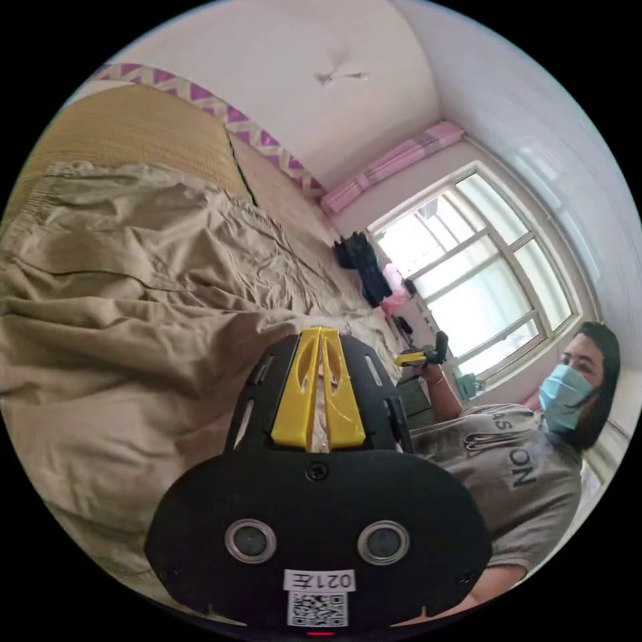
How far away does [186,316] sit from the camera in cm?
25.0

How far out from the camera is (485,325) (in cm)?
200.5

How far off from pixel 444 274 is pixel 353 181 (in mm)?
1864

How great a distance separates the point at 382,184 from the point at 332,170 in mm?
783

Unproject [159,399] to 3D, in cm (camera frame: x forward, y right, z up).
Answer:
(16.4, -19.3, -8.6)

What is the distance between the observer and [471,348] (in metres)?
2.095

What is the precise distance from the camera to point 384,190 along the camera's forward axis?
229.7 cm

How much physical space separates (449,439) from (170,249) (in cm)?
96.1

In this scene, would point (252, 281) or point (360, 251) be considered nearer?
point (252, 281)

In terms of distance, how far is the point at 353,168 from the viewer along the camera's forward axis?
7.590ft

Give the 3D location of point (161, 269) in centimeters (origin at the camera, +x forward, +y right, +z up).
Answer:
(23.0, -25.9, 9.2)

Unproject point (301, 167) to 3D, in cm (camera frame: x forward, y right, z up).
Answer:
(201.2, -28.3, 215.9)

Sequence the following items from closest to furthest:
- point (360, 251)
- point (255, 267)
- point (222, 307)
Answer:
1. point (222, 307)
2. point (255, 267)
3. point (360, 251)

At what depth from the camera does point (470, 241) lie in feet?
6.601

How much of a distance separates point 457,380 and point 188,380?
2800 millimetres

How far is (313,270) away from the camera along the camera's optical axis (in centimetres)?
77.2

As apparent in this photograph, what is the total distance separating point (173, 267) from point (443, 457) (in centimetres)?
89.2

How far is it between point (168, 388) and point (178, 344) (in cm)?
5.7

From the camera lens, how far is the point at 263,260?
494mm

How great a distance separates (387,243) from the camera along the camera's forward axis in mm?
2516

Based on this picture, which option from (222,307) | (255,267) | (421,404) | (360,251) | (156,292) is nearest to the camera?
(156,292)

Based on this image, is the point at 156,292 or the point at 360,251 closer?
the point at 156,292

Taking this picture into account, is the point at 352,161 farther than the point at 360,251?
Yes
